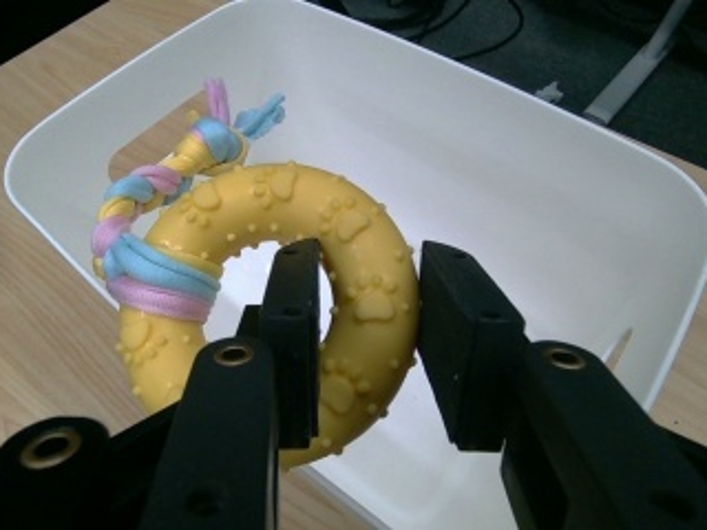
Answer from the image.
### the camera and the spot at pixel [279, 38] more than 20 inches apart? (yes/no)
no

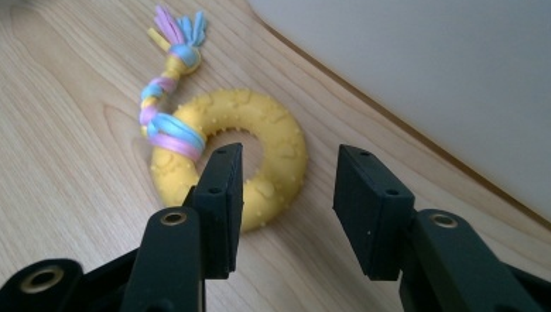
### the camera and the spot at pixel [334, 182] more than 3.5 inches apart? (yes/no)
yes

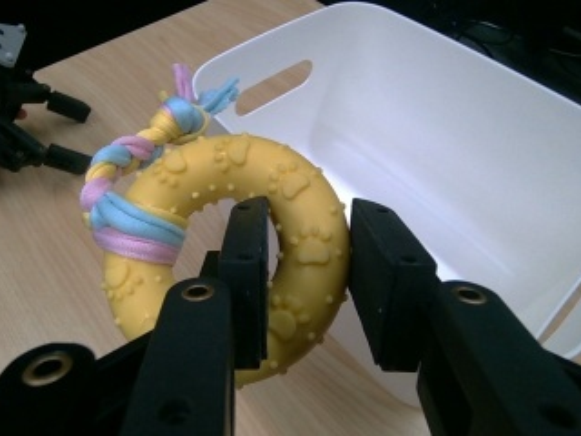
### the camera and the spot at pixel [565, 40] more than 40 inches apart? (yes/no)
yes

